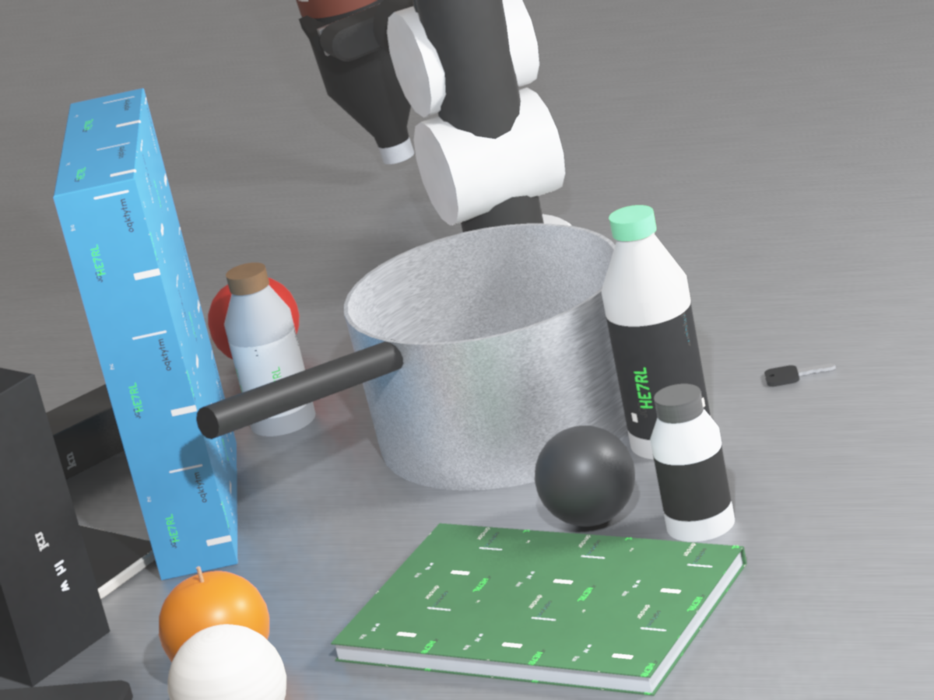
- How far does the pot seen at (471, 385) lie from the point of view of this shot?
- The pot seen at (471, 385) sits about 1.73 metres away.
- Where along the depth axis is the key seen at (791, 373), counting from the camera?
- 1.83 metres from the camera.
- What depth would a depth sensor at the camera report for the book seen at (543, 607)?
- 1.58 metres, roughly.
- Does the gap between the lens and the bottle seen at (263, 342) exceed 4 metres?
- no
